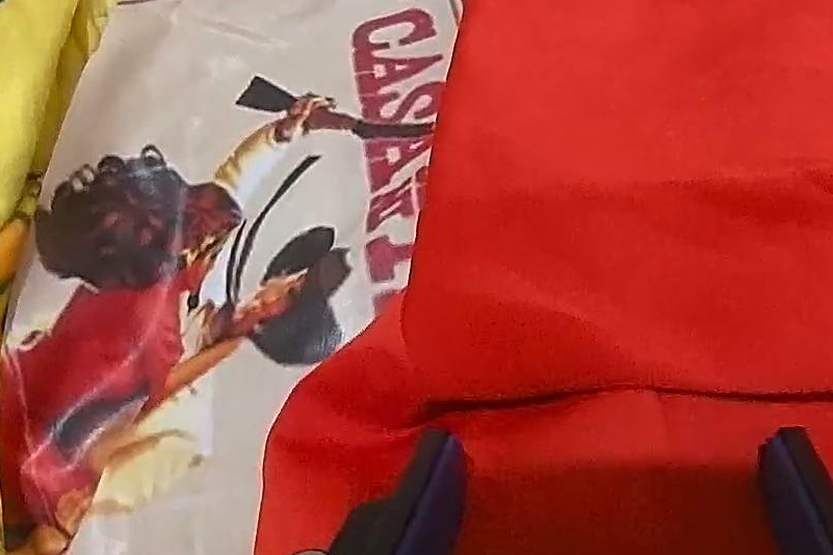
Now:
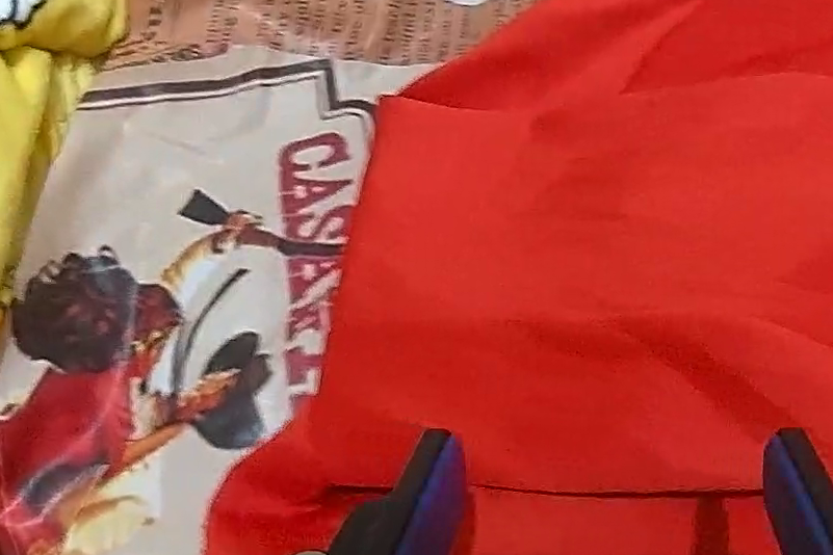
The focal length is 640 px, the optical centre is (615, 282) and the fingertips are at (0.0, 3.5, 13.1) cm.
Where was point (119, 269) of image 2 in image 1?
[165, 170]
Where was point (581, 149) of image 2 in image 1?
[714, 7]
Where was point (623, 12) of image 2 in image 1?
out of view
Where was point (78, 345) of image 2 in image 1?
[116, 258]
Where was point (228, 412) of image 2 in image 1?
[294, 319]
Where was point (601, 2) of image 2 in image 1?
out of view
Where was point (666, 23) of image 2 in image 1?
out of view
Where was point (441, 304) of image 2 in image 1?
[568, 169]
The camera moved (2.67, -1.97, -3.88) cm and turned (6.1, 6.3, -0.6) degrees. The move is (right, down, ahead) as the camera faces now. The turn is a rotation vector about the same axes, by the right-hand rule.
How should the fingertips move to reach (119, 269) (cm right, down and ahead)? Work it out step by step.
In image 1: (165, 170)
Lens distortion: too large to triangulate
Depth by eye ≈ 22.7 cm
Right of the camera ≈ -22.7 cm
Down from the camera ≈ -0.6 cm
Offset = (right, down, depth) - fingertips = (-22.7, -0.6, 22.7) - (0.0, 3.5, 13.1) = (-22.7, -4.1, 9.6) cm
Between the fingers? no
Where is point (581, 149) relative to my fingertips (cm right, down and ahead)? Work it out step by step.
In image 1: (714, 7)
Lens distortion: too large to triangulate
Depth by eye ≈ 25.3 cm
Right of the camera = (x - centre x) * depth / focal length = (581 - 615) * 25.3 / 640 = -1.3 cm
Down from the camera = (y - centre y) * depth / focal length = (149 - 282) * 25.3 / 640 = -5.3 cm
Offset = (right, down, depth) - fingertips = (-1.3, -5.3, 25.3) - (0.0, 3.5, 13.1) = (-1.3, -8.8, 12.2) cm
Between the fingers? no
